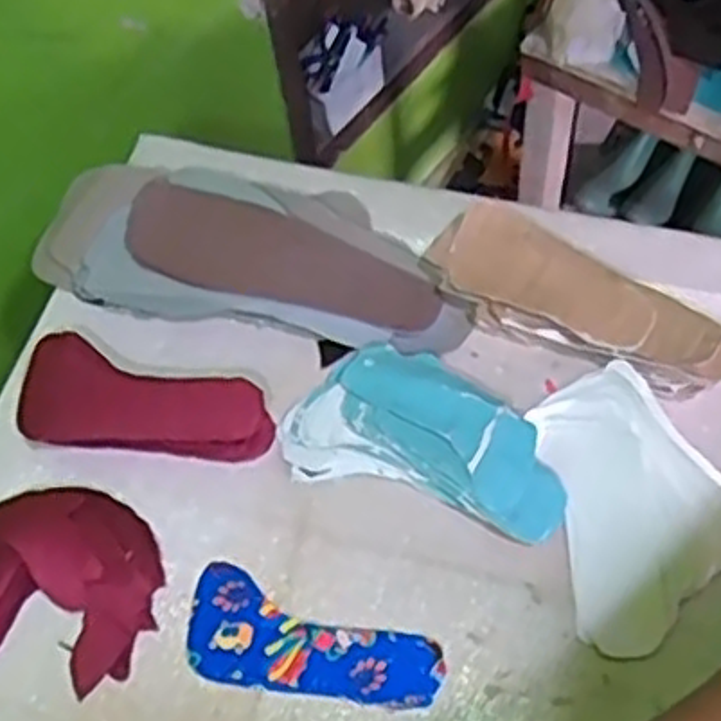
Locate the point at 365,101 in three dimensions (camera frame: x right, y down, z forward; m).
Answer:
(0.008, -0.371, 1.544)

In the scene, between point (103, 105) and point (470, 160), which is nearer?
point (103, 105)

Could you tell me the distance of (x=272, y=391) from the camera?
82.7 cm

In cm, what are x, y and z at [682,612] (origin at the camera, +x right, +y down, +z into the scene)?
(21.8, 17.0, 70.8)

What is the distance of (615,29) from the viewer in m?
1.09

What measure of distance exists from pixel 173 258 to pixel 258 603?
28.1 cm

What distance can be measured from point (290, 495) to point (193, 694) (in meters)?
0.16

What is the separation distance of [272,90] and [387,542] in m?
0.75

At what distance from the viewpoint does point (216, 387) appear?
78.7 cm

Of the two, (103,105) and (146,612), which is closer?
(146,612)

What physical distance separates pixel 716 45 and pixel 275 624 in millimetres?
740

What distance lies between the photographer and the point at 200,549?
2.509 feet

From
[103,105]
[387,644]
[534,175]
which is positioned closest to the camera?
[387,644]

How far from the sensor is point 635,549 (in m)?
0.73

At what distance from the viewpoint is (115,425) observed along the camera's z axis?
79.6 centimetres

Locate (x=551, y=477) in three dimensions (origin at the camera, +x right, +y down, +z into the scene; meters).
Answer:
(0.136, 0.083, 0.753)

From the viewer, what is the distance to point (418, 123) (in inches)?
65.44

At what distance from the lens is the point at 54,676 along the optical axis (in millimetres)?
723

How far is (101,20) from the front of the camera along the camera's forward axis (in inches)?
41.76

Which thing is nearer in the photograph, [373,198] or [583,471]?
[583,471]

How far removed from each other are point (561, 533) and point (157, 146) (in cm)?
48.6

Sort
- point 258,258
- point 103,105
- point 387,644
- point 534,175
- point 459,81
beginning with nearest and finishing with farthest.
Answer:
point 387,644, point 258,258, point 103,105, point 534,175, point 459,81

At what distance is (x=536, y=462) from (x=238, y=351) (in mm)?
255
